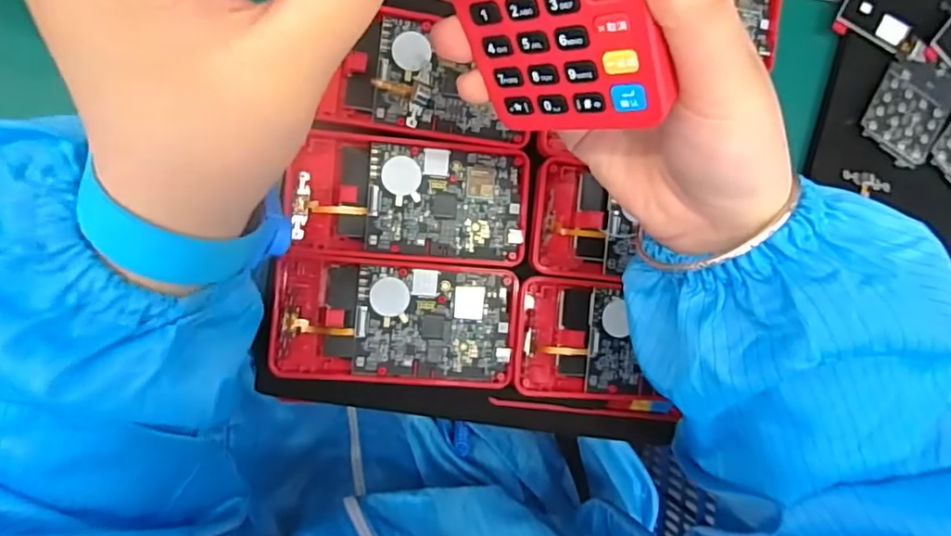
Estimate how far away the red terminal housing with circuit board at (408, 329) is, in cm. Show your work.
Endpoints: (273, 313), (516, 330)
Real size ≈ 12.4 cm
Apparent size = √((516 − 273)² + (330 − 313)²) = 244 px
Focal length ≈ 590 px
Distance from the camera = focal length × real size / apparent size = 590 × 12.4 / 244 = 30.0 cm
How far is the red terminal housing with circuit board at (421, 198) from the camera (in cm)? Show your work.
Endpoints: (283, 187), (527, 211)
Real size ≈ 12.6 cm
Apparent size = √((527 − 283)² + (211 − 187)²) = 245 px
Distance from the camera = focal length × real size / apparent size = 590 × 12.6 / 245 = 30.3 cm
